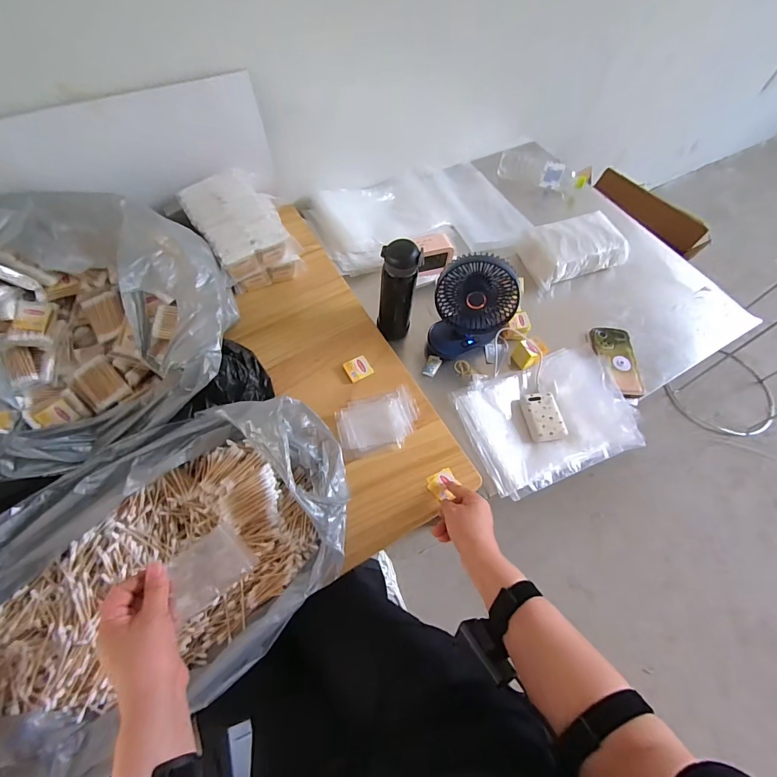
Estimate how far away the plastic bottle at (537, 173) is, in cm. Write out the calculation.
Edge pixels: (499, 159), (589, 183)
Actual span ≈ 25.6 cm
Span in pixels = √((589 − 499)² + (183 − 159)²) = 93 px
Focal length ≈ 390 px
Distance = focal length × actual span / span in pixels = 390 × 25.6 / 93 = 107.4 cm
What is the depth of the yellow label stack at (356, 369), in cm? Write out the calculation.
Edge pixels: (346, 375), (369, 363)
Actual span ≈ 4.7 cm
Span in pixels = √((369 − 346)² + (375 − 363)²) = 26 px
Distance = focal length × actual span / span in pixels = 390 × 4.7 / 26 = 70.5 cm
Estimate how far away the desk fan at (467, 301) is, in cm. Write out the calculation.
Edge pixels: (460, 257), (459, 358)
Actual span ≈ 19.1 cm
Span in pixels = √((460 − 459)² + (358 − 257)²) = 101 px
Distance = focal length × actual span / span in pixels = 390 × 19.1 / 101 = 73.8 cm
